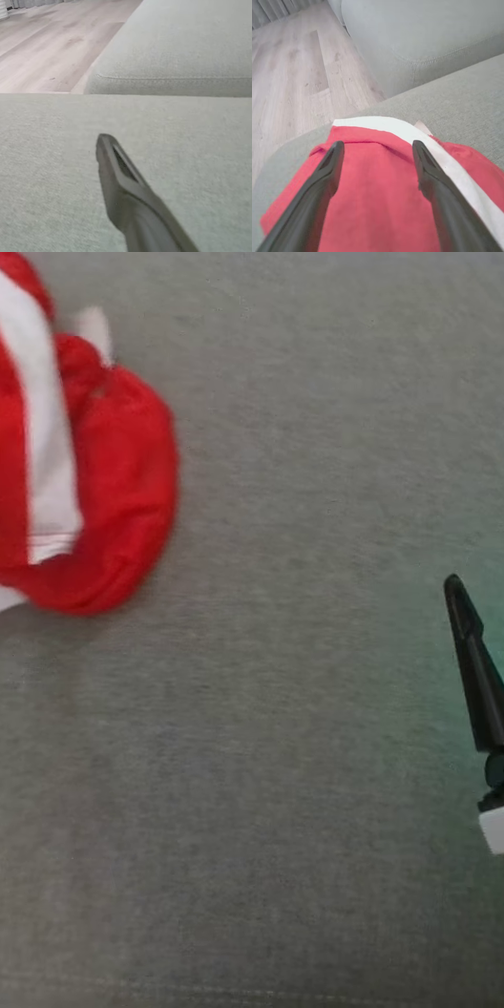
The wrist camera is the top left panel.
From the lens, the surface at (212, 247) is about 18 centimetres away.
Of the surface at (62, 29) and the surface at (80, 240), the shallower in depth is the surface at (80, 240).
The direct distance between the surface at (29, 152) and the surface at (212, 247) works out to 16 centimetres.
